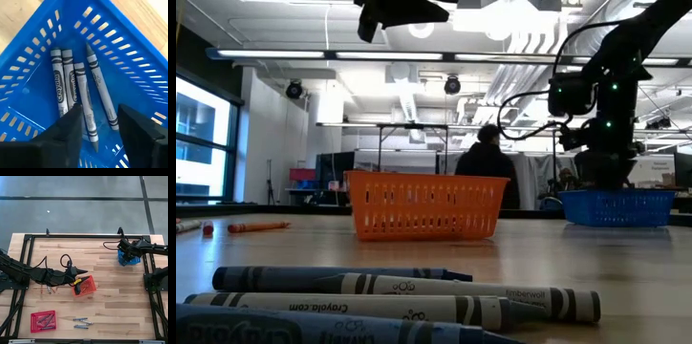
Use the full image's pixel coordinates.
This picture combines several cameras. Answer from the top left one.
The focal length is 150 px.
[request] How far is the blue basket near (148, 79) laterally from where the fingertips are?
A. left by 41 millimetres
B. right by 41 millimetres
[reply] B.
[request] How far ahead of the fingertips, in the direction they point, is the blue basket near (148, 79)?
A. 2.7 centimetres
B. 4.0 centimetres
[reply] A.
